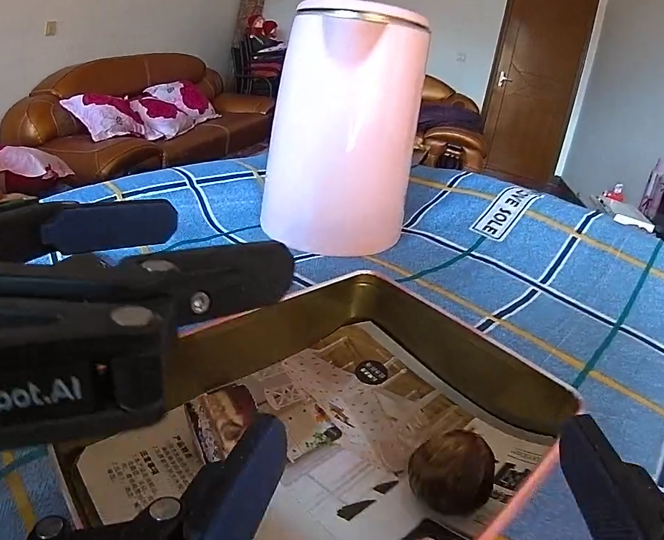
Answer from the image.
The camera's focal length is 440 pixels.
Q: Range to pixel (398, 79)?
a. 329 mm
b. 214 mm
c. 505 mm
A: a
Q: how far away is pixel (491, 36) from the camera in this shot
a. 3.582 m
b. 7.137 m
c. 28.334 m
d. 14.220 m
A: a
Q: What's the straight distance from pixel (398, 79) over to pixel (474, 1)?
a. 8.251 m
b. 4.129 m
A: b
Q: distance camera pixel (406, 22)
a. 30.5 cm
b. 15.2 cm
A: a
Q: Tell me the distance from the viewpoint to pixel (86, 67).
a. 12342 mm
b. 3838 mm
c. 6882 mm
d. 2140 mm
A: d
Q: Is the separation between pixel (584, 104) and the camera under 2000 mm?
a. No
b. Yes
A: a
